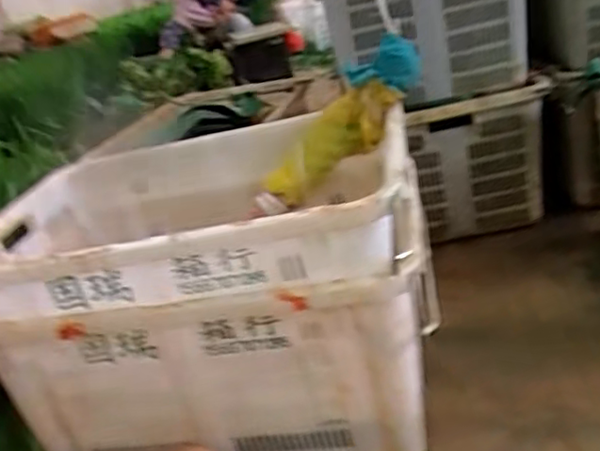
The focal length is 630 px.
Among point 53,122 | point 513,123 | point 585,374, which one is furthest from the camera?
point 53,122

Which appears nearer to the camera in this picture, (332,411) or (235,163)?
(332,411)

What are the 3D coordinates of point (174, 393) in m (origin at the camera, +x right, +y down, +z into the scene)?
(-0.173, 0.232, 0.871)

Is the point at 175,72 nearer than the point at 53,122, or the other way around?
the point at 53,122

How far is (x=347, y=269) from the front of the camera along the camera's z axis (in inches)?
29.03

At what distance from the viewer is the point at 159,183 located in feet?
3.694

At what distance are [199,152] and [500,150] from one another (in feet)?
2.037

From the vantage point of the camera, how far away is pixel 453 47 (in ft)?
3.978

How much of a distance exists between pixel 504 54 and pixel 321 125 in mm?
453

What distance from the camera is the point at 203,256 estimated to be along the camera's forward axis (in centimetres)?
75.4

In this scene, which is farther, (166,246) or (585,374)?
(585,374)

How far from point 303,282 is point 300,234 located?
2.53 inches

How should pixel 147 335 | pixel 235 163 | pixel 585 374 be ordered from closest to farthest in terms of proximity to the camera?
pixel 147 335, pixel 585 374, pixel 235 163

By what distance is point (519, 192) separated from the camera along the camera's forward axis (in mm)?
1330

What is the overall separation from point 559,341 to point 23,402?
33.34 inches

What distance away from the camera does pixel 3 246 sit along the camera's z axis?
3.253 feet

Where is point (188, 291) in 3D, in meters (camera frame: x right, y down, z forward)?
(-0.141, 0.083, 0.799)

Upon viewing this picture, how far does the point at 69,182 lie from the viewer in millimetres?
1104

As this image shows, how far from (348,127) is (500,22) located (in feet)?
1.383

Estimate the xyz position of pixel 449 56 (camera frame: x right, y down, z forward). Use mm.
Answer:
(290, -327, 1221)

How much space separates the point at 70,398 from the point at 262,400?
271mm

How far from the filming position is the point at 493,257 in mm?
1339

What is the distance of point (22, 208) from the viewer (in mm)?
1063
